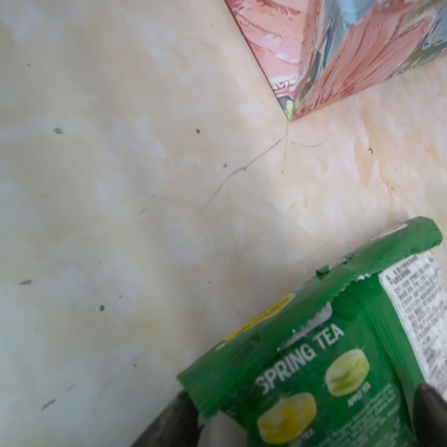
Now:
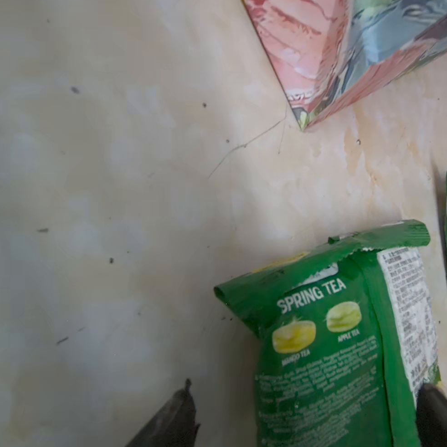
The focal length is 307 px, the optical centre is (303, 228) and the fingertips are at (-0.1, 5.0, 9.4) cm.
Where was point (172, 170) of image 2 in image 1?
[166, 202]
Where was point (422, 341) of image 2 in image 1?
out of view
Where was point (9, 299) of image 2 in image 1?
out of view
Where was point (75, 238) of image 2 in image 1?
[61, 287]
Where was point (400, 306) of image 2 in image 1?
[417, 333]
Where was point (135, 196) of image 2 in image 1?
[126, 234]
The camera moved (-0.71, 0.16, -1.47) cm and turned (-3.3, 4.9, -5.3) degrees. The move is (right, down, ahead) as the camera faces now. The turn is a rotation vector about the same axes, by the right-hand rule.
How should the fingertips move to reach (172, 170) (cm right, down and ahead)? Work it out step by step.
Match in image 1: (166, 202)
Lens distortion: small
Without the rotation = (166, 202) rotated by (3.3, -4.9, 5.3) degrees = (136, 168)
Shift in x = 136 - 172 = -36 px
Pixels from centre = 136 - 303 = -167 px
Depth = (focal length * move right - pixels from centre * move ahead) / shift = (307 * (-0.71) - (-167) * (-1.47)) / (-36) = (-217.97 - 245.49) / (-36) = -463.46 / (-36) = 12.9 cm
Right of the camera = (x - centre x) * depth / focal length = (172 - 303) * 12.9 / 307 = -5.5 cm
Down from the camera = (y - centre y) * depth / focal length = (170 - 228) * 12.9 / 307 = -2.4 cm
From the fingertips = (right, down, depth) - fingertips = (-5.5, -2.4, 12.9) - (-0.1, 5.0, 9.4) = (-5.4, -7.4, 3.5) cm
Is that point where the fingertips would close? no
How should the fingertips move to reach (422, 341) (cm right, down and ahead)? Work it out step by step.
Match in image 1: out of view, so can't triangulate
Estimated depth: about 16.1 cm
Right of the camera: about 6.2 cm
Down from the camera: about 5.6 cm
From the fingertips = (right, down, depth) - fingertips = (6.2, 5.6, 16.1) - (-0.1, 5.0, 9.4) = (6.3, 0.6, 6.7) cm
Is that point where the fingertips would close? no
